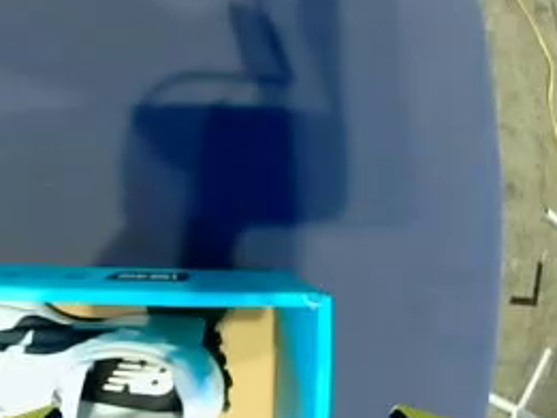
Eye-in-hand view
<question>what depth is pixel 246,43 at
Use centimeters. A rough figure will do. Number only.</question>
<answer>40</answer>
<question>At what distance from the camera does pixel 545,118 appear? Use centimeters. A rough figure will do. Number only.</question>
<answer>137</answer>
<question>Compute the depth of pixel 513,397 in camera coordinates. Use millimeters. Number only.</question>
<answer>1312</answer>
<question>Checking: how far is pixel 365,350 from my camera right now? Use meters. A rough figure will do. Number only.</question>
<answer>0.40</answer>
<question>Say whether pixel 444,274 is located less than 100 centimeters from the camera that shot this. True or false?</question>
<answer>true</answer>
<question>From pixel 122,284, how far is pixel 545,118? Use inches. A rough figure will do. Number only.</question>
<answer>62</answer>
